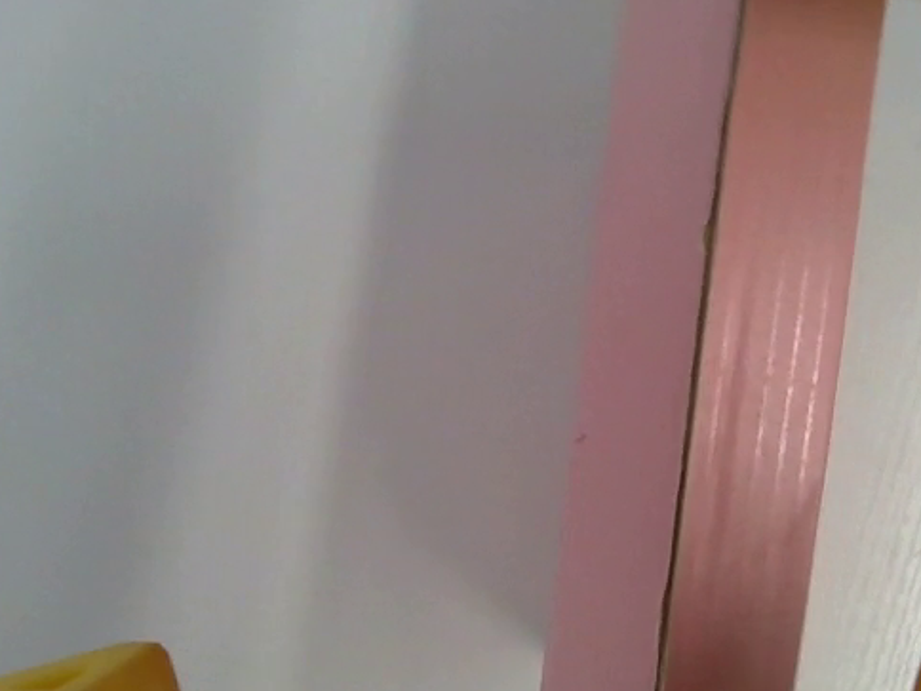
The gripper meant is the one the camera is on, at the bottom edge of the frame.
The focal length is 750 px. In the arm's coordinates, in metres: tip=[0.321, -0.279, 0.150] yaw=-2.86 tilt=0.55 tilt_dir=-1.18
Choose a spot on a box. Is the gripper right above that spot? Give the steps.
Box: at (741, 484)
Going straight down, the gripper lands at: (588, 562)
Error right in the image ≈ 0.024 m
Error up in the image ≈ 0.024 m
Image right, in the arm's axes = (cos(yaw), sin(yaw)) = (cos(-2.86), sin(-2.86)) = (-0.961, -0.278)
Image up, in the arm's axes = (-sin(yaw), cos(yaw)) = (0.278, -0.961)
Move = error right × image right + error up × image up = 0.024 × (-0.961, -0.278) + 0.024 × (0.278, -0.961) = (-0.016, -0.030) m
Goal = tip + move = (0.321, -0.279) + (-0.016, -0.030) = (0.305, -0.309) m
Distance to move = √((-0.016)² + (-0.030)²) = 0.034 m
Lined up (within 0.02 m)? 0.034 ≥ 0.02, so no
